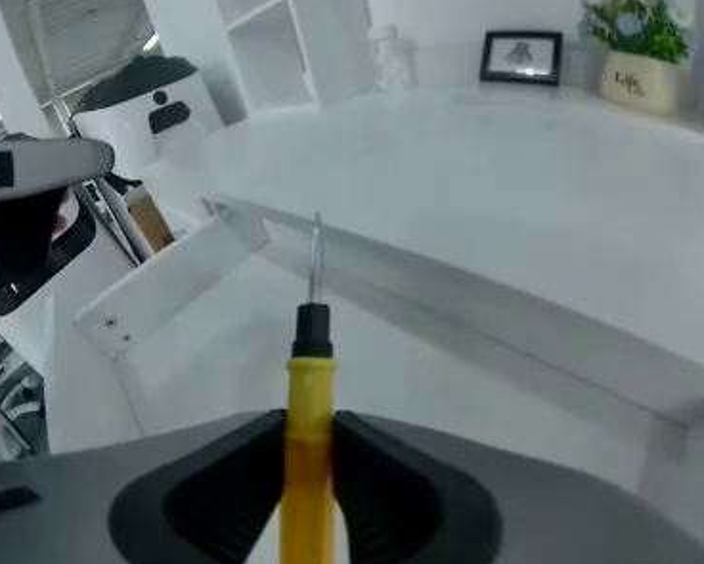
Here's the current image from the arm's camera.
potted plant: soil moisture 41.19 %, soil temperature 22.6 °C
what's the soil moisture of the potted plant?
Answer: 41.19 %
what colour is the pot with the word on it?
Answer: the pot is cream coloured.
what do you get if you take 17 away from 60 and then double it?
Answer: you get 86, since 60 minus 17 is 43 and twice that is 86.
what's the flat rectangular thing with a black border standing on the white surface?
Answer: a picture frame
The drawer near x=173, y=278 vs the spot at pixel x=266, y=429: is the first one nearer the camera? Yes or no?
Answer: No
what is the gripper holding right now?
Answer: a yellow screwdriver
